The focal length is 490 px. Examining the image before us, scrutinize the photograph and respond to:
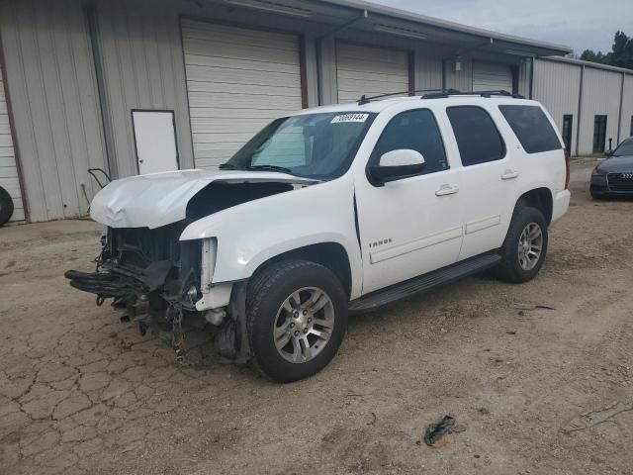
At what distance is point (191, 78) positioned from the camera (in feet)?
37.5

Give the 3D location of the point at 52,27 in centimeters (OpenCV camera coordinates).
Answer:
(-508, -405, 948)

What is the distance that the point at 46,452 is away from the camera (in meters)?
2.68

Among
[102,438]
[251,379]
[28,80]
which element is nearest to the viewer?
[102,438]

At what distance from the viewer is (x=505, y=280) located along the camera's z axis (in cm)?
532

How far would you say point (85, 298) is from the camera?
206 inches

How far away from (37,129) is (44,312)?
238 inches

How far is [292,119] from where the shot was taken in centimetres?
473

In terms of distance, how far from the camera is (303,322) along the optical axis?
3311 mm

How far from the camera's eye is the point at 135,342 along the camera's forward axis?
13.3ft

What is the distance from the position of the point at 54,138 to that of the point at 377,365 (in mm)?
8839

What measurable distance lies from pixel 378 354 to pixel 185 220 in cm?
173

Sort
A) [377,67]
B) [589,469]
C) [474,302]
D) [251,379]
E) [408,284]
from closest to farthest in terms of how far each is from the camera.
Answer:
[589,469], [251,379], [408,284], [474,302], [377,67]

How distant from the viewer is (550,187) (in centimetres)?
545

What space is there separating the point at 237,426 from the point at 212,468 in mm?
385

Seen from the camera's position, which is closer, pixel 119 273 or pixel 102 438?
pixel 102 438

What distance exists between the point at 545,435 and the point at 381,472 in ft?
3.09

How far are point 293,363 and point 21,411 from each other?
1738 millimetres

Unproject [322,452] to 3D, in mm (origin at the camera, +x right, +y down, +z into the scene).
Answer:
(34, 1133, 2592)

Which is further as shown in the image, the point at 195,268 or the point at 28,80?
the point at 28,80

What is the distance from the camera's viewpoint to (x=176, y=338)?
3.08 metres

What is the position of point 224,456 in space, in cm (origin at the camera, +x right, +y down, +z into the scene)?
(-49, 115, 259)

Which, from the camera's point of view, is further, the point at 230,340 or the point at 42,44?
the point at 42,44
